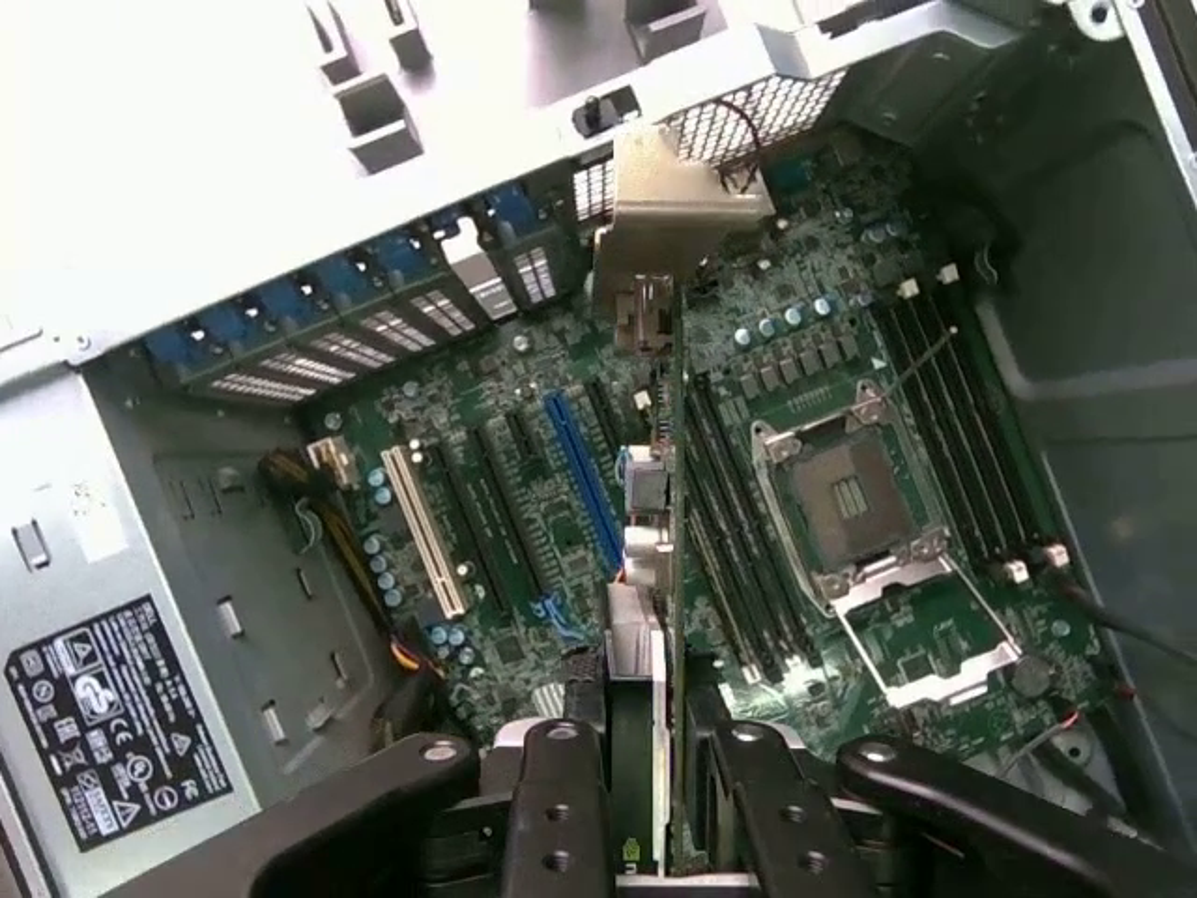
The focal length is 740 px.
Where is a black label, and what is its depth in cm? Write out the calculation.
Position in the image: (101, 693)
Edge pixels: (74, 625), (156, 820)
Span in the image = sqrt((156 - 74)^2 + (820 - 625)^2) = 212 px
True span ≈ 6.4 cm
Distance from the camera = focal length * true span / span in the image = 740 * 6.4 / 212 = 22.3 cm
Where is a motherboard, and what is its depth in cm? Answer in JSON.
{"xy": [863, 466], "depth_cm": 35.8}
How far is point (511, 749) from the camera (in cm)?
10.9
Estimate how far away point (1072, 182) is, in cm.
26.9
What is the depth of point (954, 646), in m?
0.360
